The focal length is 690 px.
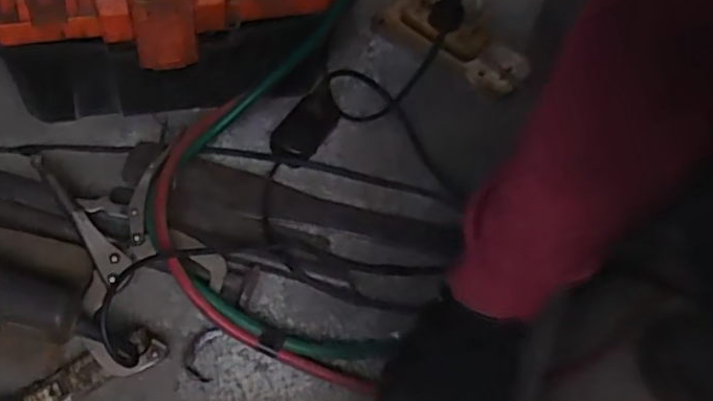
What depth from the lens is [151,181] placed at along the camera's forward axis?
2.386 feet

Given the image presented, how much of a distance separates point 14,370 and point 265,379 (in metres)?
0.251

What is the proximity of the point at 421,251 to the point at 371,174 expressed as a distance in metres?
0.116

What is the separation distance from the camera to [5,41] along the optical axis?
669 millimetres

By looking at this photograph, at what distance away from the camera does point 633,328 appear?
80.0 cm

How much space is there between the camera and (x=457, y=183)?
0.858 m

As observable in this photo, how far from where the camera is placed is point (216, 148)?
831mm

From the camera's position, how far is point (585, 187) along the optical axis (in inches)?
17.77

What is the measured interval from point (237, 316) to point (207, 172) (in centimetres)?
21.1

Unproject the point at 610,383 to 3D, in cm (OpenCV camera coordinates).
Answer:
(24.6, 18.6, 75.5)

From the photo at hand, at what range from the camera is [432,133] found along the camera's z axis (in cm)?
84.5

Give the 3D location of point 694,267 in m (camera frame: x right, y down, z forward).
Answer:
(0.350, 0.074, 0.828)

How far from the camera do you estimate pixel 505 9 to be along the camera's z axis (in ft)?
3.438

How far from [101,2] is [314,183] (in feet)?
1.023

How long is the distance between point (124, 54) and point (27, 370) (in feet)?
1.105

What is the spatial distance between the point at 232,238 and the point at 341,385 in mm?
195

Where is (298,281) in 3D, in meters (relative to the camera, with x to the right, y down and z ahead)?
(-0.064, 0.085, 0.733)

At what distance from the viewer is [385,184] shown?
2.746 feet
